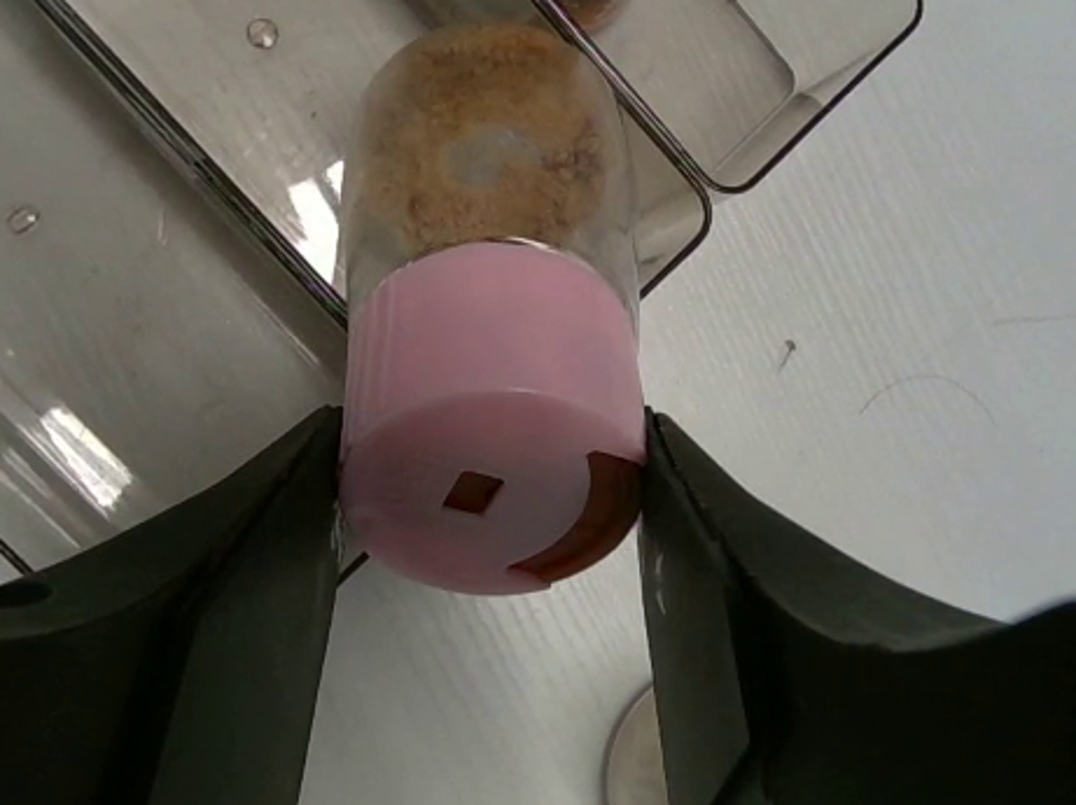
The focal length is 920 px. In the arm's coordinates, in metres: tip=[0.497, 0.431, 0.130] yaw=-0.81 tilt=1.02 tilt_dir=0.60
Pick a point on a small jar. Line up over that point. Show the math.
Small jar: at (493, 451)
Going straight down, the gripper lands at: (494, 432)
Offset right in the picture ≈ -0.005 m
Offset up in the picture ≈ -0.002 m
Picture right, in the arm's axes = (cos(yaw), sin(yaw)) = (cos(-0.81), sin(-0.81)) = (0.689, -0.724)
Picture up, in the arm's axes = (-sin(yaw), cos(yaw)) = (0.724, 0.689)
Move = offset right × picture right + offset up × picture up = -0.005 × (0.689, -0.724) + (-0.002) × (0.724, 0.689) = (-0.005, 0.002) m
Goal = tip + move = (0.497, 0.431) + (-0.005, 0.002) = (0.492, 0.433) m
Length of the move = √((-0.005)² + 0.002²) = 0.005 m
Lined up already (within 0.02 m)? 0.005 < 0.02, so yes
